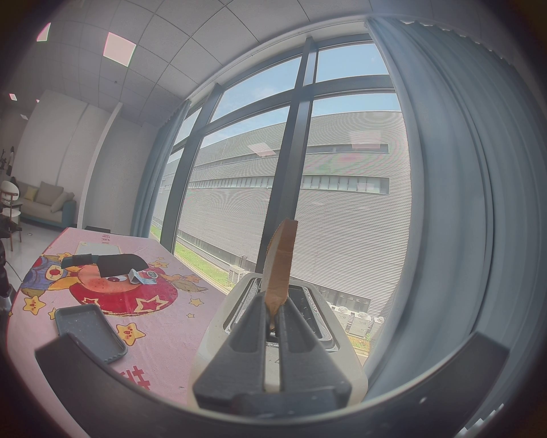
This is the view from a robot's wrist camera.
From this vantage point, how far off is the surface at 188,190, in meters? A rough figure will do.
Roughly 1.52 m.

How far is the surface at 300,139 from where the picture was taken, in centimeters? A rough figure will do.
Somewhere near 78 cm.

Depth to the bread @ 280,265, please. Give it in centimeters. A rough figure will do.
That's 9 cm.

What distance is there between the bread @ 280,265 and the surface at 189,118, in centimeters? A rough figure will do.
It comes to 312 cm.

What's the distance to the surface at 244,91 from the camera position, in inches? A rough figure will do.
Its depth is about 53 in.

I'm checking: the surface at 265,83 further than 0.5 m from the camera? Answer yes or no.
Yes

